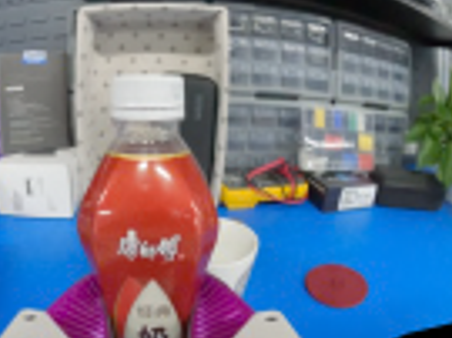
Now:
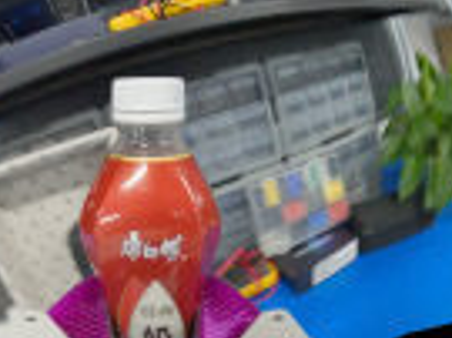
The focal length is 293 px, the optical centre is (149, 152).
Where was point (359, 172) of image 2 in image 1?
[386, 147]
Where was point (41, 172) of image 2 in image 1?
[145, 30]
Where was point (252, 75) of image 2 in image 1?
[325, 25]
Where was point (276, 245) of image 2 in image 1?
[314, 163]
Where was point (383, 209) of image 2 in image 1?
[401, 172]
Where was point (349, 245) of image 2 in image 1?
[370, 188]
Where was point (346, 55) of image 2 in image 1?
[396, 47]
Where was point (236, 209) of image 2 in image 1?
[287, 124]
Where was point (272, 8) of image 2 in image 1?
out of view
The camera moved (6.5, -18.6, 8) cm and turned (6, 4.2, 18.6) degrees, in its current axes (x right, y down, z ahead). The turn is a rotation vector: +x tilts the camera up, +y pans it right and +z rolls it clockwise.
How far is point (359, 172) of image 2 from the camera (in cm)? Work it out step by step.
Match in image 1: (386, 147)
Lens distortion: too large to triangulate
Estimated depth ≈ 53.5 cm
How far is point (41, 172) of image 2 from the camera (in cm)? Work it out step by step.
Match in image 1: (145, 30)
Lens distortion: too large to triangulate
Estimated depth ≈ 45.3 cm
